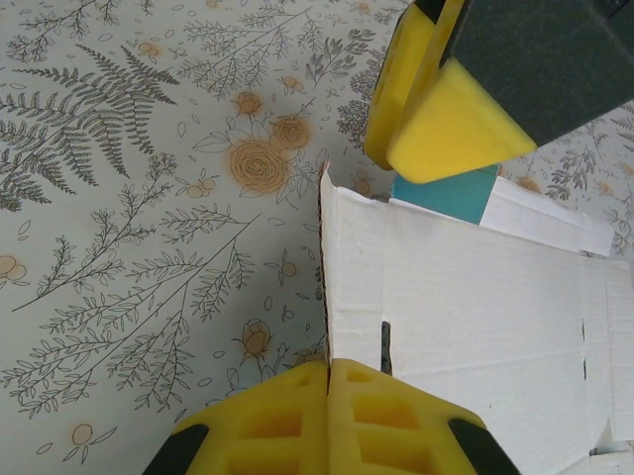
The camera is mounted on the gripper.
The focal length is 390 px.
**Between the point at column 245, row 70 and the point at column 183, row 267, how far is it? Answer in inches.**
6.7 inches

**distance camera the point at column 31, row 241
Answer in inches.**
8.0 inches

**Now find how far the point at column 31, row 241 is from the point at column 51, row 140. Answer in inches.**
2.7 inches

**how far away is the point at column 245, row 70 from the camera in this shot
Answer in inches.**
11.9 inches

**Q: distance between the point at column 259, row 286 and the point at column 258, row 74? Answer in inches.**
6.9 inches

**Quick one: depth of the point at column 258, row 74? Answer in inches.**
12.0 inches

